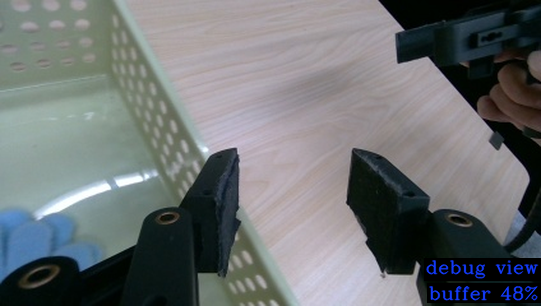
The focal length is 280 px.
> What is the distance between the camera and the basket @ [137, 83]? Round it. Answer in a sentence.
It's about 20 cm away.
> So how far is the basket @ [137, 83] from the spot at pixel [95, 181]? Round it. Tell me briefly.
Approximately 8 cm.
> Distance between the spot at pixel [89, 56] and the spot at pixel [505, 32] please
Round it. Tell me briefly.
Just about 30 cm.
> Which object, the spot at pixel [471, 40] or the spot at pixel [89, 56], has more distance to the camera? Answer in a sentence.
The more distant is the spot at pixel [89, 56].
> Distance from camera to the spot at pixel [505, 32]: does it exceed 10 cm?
Yes.
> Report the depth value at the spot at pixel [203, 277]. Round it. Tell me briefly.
Close to 21 cm.
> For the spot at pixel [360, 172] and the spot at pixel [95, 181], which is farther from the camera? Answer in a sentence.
It's the spot at pixel [95, 181].
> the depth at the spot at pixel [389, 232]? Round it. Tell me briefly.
7 cm, roughly.
